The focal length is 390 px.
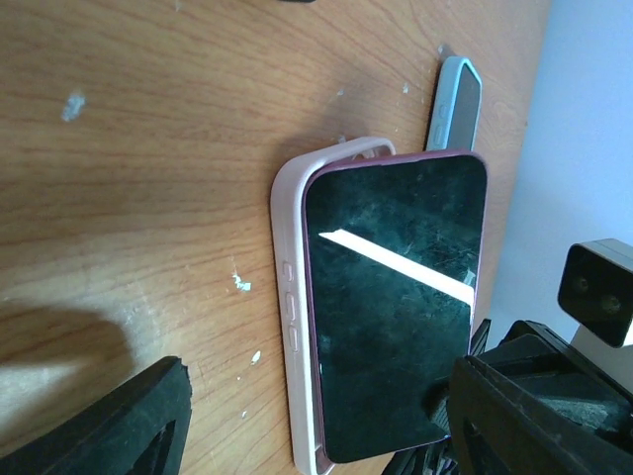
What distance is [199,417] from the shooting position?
0.120 metres

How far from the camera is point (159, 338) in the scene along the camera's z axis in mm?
102

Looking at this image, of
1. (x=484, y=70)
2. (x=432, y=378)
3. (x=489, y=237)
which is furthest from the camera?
(x=489, y=237)

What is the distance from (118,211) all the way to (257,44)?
0.061 meters

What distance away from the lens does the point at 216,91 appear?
0.330 feet

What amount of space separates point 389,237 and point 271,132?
5.5 centimetres

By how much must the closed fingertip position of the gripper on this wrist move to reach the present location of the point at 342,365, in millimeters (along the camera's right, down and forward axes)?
(11, 16, 61)

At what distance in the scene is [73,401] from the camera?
0.085 metres

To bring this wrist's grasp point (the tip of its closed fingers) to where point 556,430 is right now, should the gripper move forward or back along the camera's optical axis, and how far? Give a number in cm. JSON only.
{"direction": "back", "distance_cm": 3.7}

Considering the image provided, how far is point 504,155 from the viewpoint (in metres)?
0.511

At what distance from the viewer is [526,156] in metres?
0.671

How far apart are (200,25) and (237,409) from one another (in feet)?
0.393

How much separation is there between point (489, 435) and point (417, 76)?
0.189 metres

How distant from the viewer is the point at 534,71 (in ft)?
1.908

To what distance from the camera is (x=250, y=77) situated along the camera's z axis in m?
0.110

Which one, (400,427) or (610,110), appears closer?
(400,427)

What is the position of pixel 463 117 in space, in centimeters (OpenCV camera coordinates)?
(9.9, -8.0, 25.4)

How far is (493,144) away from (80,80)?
435 mm

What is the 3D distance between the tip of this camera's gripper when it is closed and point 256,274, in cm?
4.6

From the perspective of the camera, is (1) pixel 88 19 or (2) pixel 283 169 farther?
(2) pixel 283 169

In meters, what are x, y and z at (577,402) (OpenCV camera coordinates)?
(0.119, 0.074, 0.173)

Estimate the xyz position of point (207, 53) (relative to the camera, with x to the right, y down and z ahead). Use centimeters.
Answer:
(-2.6, -4.6, 9.6)

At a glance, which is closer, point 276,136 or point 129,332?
point 129,332

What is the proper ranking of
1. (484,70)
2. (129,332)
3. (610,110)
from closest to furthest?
(129,332), (484,70), (610,110)

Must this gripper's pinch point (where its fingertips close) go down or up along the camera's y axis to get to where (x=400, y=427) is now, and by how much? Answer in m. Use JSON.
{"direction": "down", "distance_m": 0.053}

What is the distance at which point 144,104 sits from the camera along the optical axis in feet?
0.279

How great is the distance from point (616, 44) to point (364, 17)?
663mm
